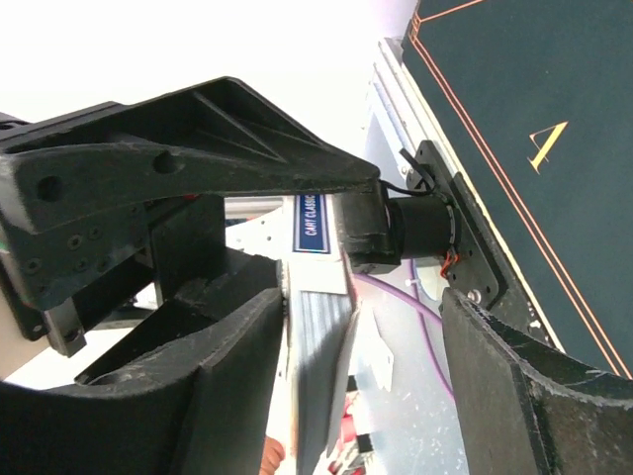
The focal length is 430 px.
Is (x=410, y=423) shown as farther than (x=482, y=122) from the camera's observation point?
Yes

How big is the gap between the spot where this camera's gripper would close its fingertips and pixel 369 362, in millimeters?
602

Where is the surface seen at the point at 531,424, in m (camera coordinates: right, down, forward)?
(0.033, 0.029, 0.062)

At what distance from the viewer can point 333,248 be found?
15.0cm

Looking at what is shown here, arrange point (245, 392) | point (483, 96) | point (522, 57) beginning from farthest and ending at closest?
point (483, 96) > point (522, 57) > point (245, 392)

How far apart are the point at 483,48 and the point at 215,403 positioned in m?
0.384

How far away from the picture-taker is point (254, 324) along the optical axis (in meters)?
0.111

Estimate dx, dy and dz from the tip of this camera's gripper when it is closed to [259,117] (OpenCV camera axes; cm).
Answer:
(-3.9, -8.0, 4.3)

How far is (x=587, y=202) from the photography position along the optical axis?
26.4 centimetres

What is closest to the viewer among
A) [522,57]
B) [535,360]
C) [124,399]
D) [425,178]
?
[124,399]

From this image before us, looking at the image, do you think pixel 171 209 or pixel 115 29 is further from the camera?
pixel 115 29

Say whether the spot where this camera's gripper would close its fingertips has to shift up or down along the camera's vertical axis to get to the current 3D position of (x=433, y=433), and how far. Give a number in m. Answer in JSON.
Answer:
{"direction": "down", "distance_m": 0.208}

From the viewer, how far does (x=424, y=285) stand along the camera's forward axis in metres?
0.504

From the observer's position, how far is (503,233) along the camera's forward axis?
0.354 meters

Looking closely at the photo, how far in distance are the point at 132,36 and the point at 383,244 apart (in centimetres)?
39.8

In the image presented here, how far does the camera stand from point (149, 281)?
207 mm

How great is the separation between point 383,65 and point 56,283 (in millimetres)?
529

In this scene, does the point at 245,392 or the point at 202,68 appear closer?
the point at 245,392

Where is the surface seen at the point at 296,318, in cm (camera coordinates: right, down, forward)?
(-0.6, 2.4, 12.7)

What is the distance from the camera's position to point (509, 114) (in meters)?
0.336

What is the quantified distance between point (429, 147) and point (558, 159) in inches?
7.19

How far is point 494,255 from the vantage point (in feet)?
1.213

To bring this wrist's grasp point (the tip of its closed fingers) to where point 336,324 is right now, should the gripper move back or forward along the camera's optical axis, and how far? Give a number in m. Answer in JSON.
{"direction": "back", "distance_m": 0.021}

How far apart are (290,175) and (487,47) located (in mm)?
292

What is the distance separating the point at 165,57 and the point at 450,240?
41.5cm

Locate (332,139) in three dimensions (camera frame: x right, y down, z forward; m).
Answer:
(0.028, -0.160, 0.705)

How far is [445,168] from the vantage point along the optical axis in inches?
17.30
